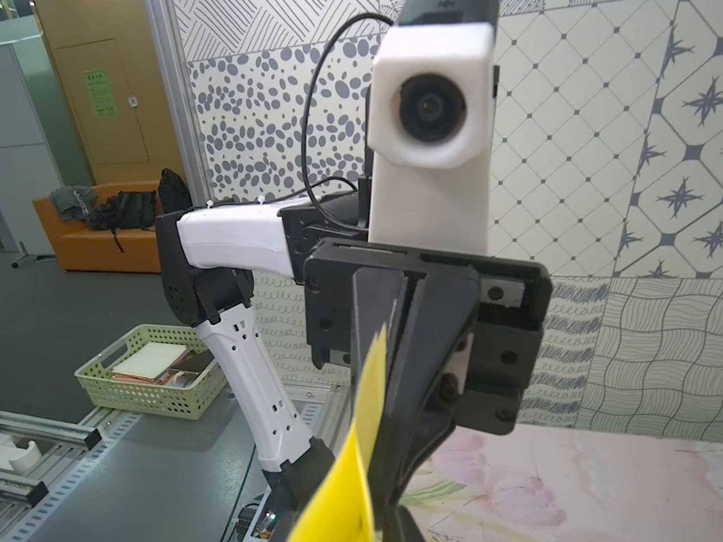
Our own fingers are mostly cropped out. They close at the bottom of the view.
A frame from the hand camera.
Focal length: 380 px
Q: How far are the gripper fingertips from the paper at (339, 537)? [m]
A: 0.032 meters
